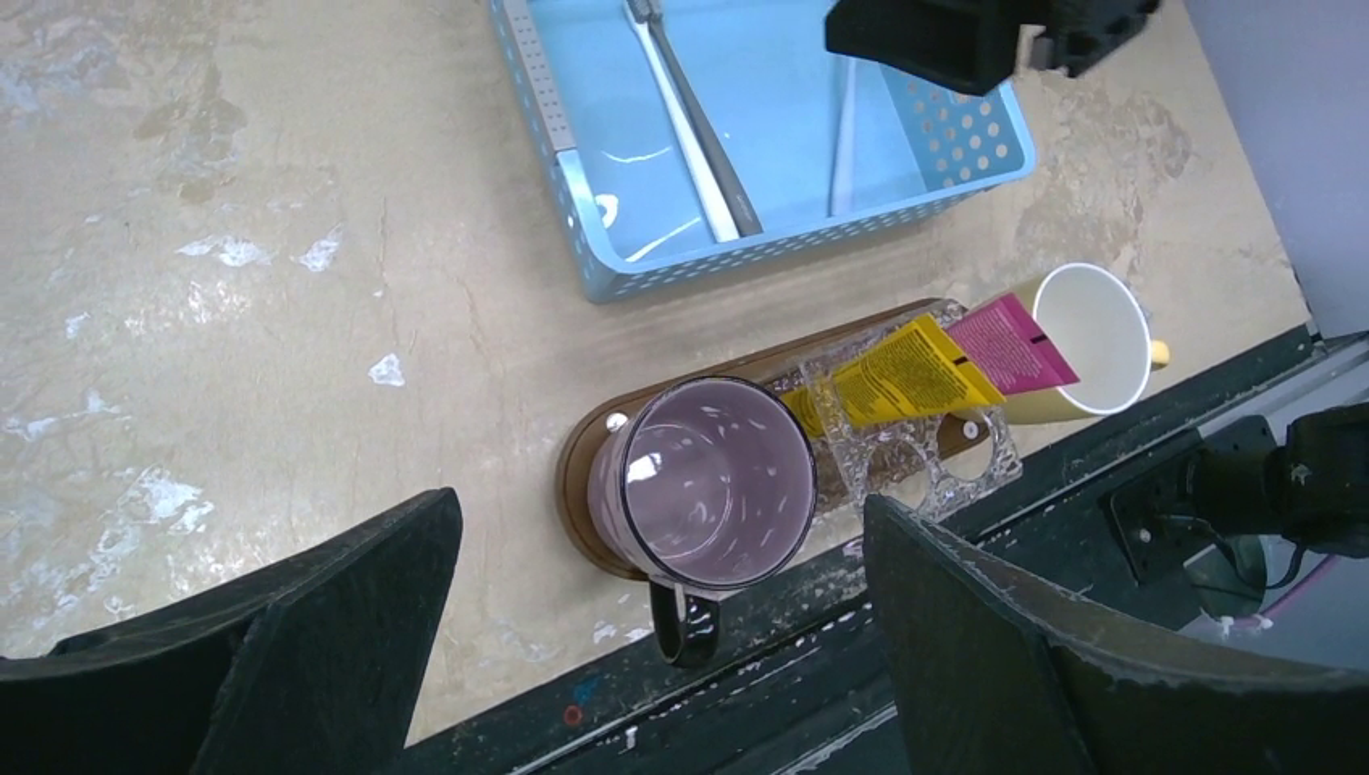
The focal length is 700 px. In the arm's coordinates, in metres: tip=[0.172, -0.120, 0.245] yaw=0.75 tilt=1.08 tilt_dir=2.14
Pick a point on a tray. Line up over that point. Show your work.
Tray: pixel (943, 141)
Going straight down, the gripper lands at: (529, 524)
Offset right in the image ≈ 0.260 m
Offset up in the image ≈ 0.262 m
Image right, in the arm's axes = (cos(yaw), sin(yaw)) = (cos(0.75), sin(0.75)) = (0.732, 0.682)
Image up, in the arm's axes = (-sin(yaw), cos(yaw)) = (-0.682, 0.732)
Move = offset right * image right + offset up * image up = 0.260 * (0.732, 0.682) + 0.262 * (-0.682, 0.732) = (0.012, 0.369) m
New position = tip + move = (0.172, -0.120) + (0.012, 0.369) = (0.184, 0.249) m
Length of the move = sqrt(0.012^2 + 0.369^2) = 0.369 m
Lined up to begin with (within 0.02 m)? 0.369 >= 0.02, so no
